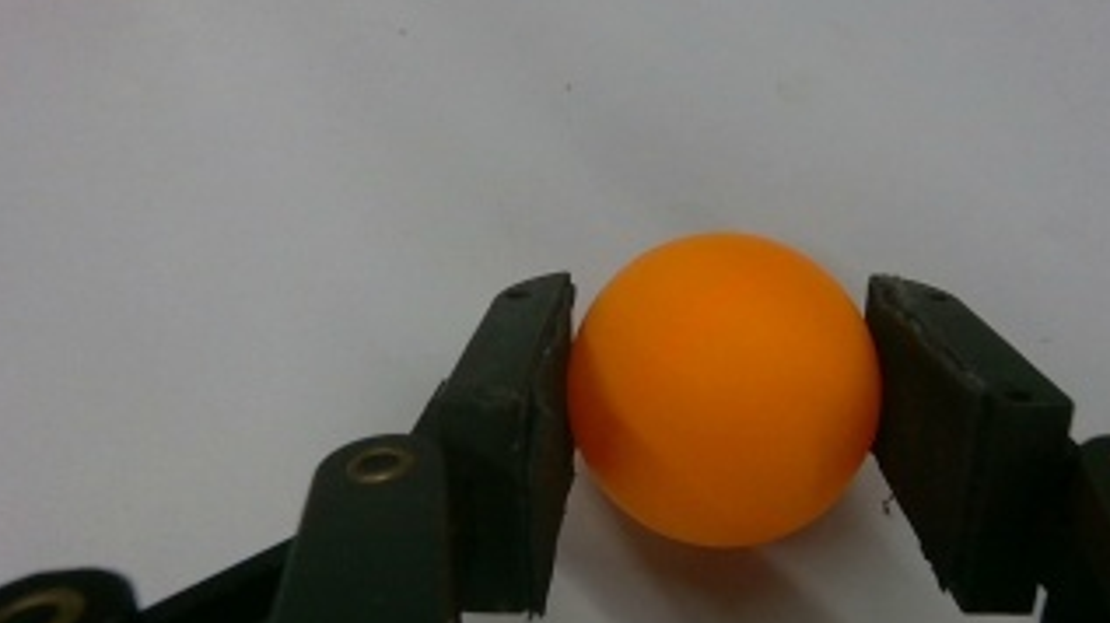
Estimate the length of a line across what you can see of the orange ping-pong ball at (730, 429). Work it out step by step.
Real size ~ 3.3 cm
Edge pixels: (730, 232), (730, 547)
Size in the image = 547 - 232 = 315 px
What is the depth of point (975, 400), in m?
0.07
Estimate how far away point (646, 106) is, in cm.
14.7
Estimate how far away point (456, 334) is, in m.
0.13
